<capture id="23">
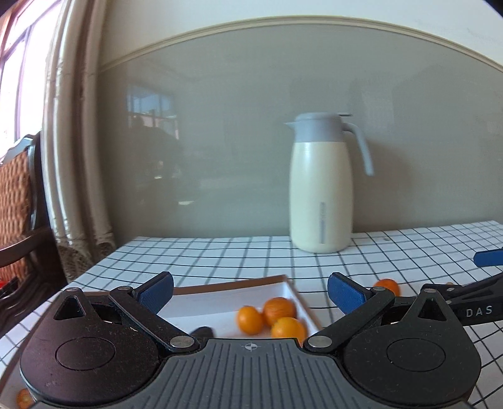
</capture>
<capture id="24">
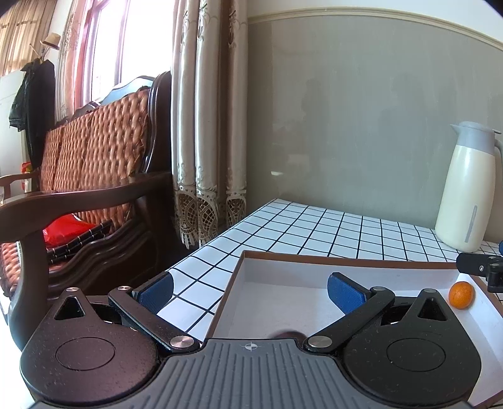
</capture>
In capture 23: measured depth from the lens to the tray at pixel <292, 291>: 27.5 centimetres
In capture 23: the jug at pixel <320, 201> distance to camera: 42.6 centimetres
